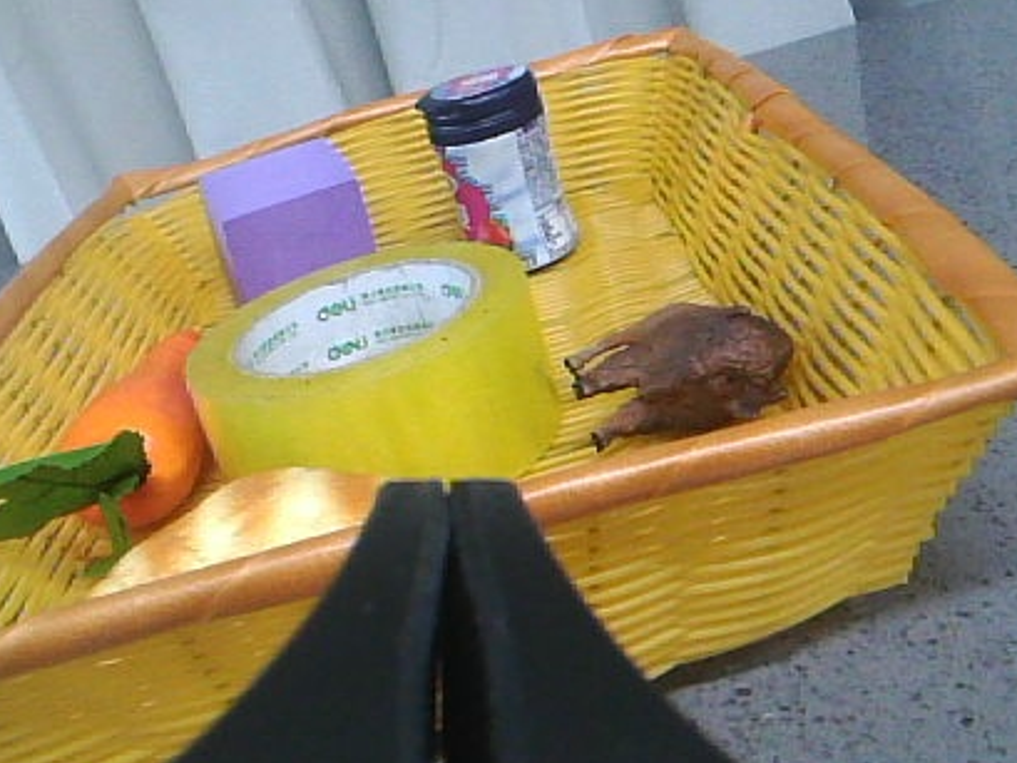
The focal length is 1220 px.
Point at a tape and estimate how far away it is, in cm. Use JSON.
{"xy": [379, 359], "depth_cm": 34.4}
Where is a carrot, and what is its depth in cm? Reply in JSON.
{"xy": [147, 426], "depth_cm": 37.9}
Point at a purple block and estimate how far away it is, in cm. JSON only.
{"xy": [289, 217], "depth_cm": 48.2}
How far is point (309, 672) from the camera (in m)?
0.078
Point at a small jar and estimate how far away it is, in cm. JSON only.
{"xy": [498, 160], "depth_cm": 47.7}
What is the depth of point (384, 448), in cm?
33.5
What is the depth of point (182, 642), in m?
0.234
